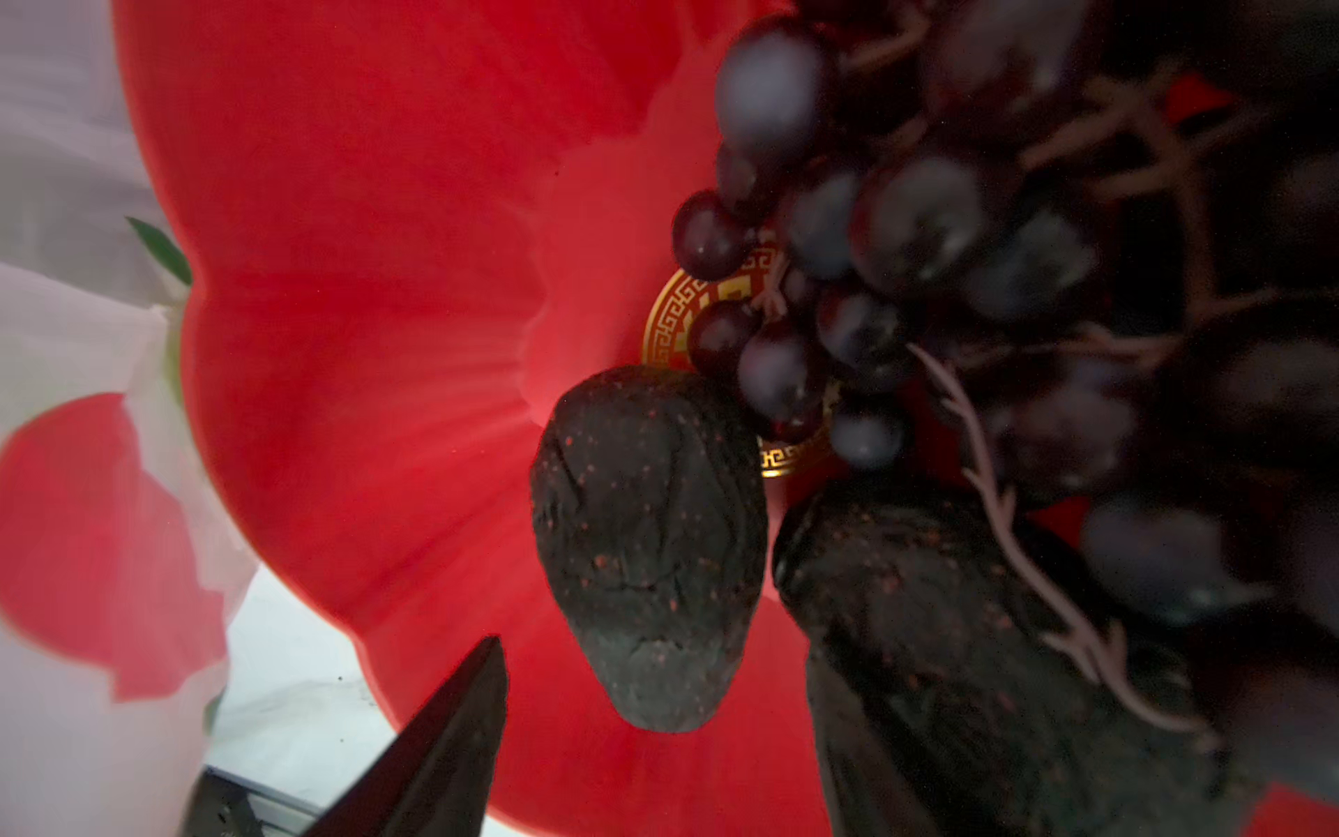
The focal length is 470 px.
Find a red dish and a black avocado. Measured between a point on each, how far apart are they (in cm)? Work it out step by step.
Red dish: pixel (363, 290), depth ≈ 11.5 cm
Black avocado: pixel (646, 552), depth ≈ 9.1 cm
Offset across the image ≈ 8.7 cm
Depth offset = 11.5 − 9.1 = 2.4 cm
Distance = √(offset across the image² + depth offset²) = √(8.7² + 2.4²) = 9.0 cm
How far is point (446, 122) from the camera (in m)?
0.105
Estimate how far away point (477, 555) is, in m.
0.139
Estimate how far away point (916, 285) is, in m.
0.064
